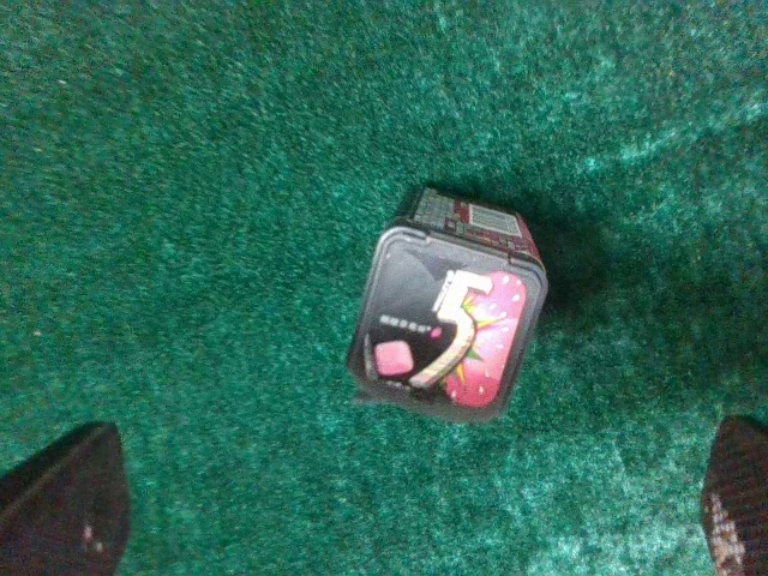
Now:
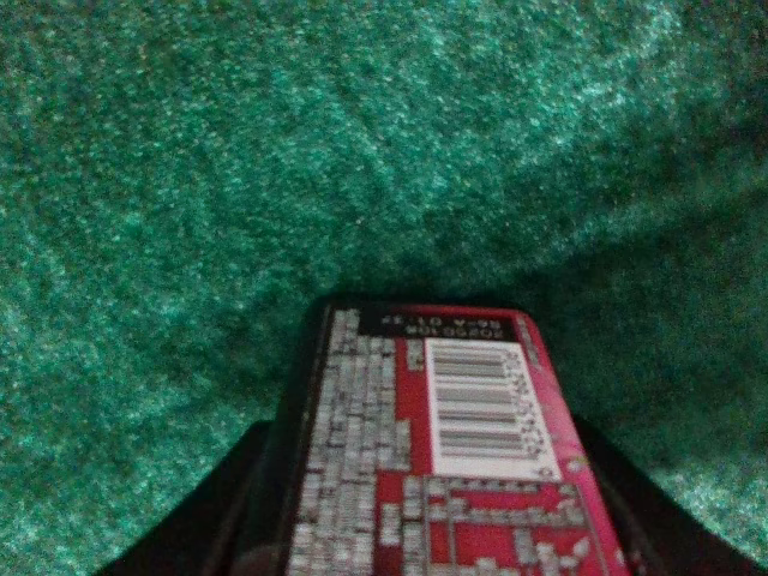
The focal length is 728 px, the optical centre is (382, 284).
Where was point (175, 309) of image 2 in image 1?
[339, 193]
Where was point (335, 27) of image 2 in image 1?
[446, 52]
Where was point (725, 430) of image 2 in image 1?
[635, 301]
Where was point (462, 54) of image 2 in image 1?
[507, 71]
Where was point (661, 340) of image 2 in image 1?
[600, 240]
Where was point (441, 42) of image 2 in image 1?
[497, 64]
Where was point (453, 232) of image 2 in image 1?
[492, 164]
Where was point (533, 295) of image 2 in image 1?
[532, 206]
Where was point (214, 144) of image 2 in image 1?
[377, 104]
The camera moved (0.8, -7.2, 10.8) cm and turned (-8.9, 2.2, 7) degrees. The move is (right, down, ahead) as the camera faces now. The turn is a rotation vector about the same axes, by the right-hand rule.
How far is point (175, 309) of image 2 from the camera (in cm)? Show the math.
In image 1: (339, 193)
Lens distortion: small
Without the rotation = (339, 193) rotated by (8.9, -2.2, -7) degrees = (291, 83)
Parallax in y = 83 - 309 = -226 px
Pixels from centre = 83 - 284 = -201 px
Depth = (focal length * move down - pixels from centre * move ahead) / parallax = (728 * (-7.2) - (-201) * 10.8) / (-226) = (-5241.6 - (-2170.8)) / (-226) = -3070.8 / (-226) = 13.6 cm
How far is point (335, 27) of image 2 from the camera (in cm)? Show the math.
In image 1: (446, 52)
Lens distortion: small
Without the rotation = (446, 52) rotated by (8.9, -2.2, -7) degrees = (383, -84)
Parallax in y = -84 - 27 = -111 px
Pixels from centre = -84 - 284 = -368 px
Depth = (focal length * move down - pixels from centre * move ahead) / parallax = (728 * (-7.2) - (-368) * 10.8) / (-111) = (-5241.6 - (-3974.4)) / (-111) = -1267.2 / (-111) = 11.4 cm
